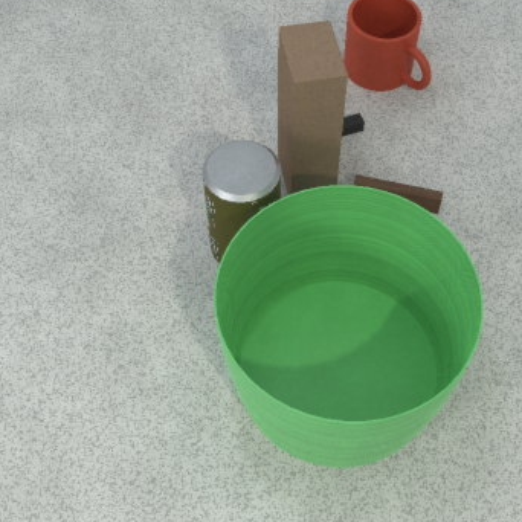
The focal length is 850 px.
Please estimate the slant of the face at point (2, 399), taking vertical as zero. 90 deg
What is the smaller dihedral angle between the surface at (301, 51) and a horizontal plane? 0 deg
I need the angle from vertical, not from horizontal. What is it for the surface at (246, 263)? 5 deg
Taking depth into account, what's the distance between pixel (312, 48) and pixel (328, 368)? 27.6 cm
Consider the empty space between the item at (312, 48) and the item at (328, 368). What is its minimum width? 7.7 cm
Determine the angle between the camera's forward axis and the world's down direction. 31 deg
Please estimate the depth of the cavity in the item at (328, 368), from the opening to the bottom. 13.1 cm
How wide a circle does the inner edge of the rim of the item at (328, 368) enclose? 19.8 cm
